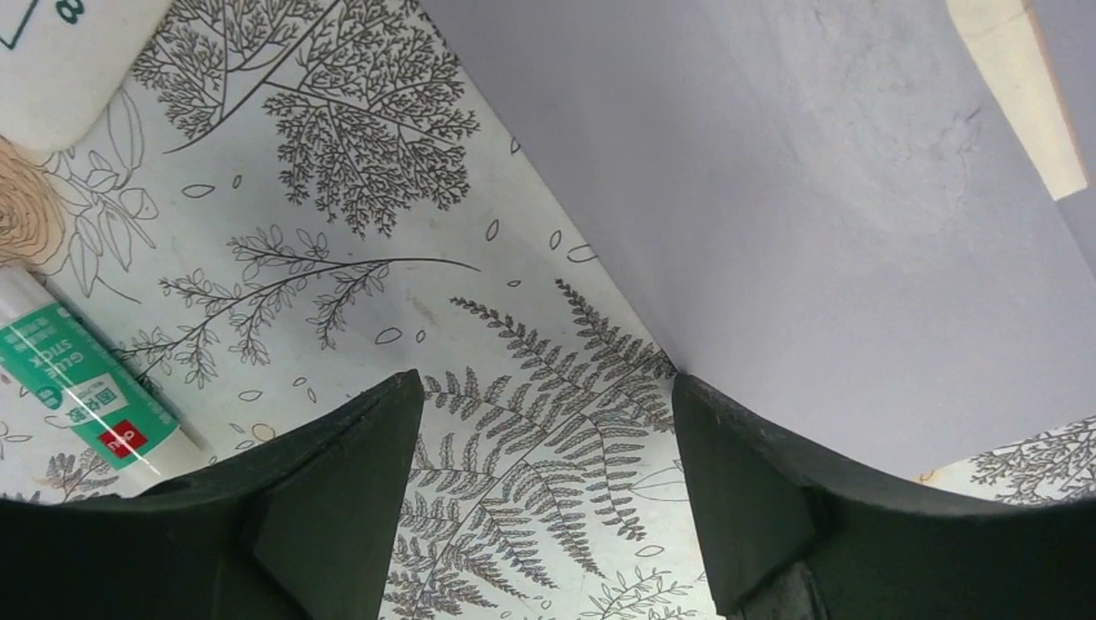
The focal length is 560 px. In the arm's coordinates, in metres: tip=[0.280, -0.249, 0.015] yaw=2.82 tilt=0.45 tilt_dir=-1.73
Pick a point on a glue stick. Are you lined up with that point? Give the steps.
Glue stick: pixel (54, 358)
Spot straight below the gripper: (544, 375)
Offset right in the picture ≈ -0.131 m
Offset up in the picture ≈ 0.007 m
Picture right, in the arm's axes = (cos(yaw), sin(yaw)) = (cos(2.82), sin(2.82)) = (-0.949, 0.316)
Picture up, in the arm's axes = (-sin(yaw), cos(yaw)) = (-0.316, -0.949)
Move = offset right × picture right + offset up × picture up = -0.131 × (-0.949, 0.316) + 0.007 × (-0.316, -0.949) = (0.122, -0.048) m
New position = tip + move = (0.280, -0.249) + (0.122, -0.048) = (0.402, -0.297) m
Length of the move = √(0.122² + (-0.048)²) = 0.131 m
Lined up (within 0.02 m)? 0.131 ≥ 0.02, so no
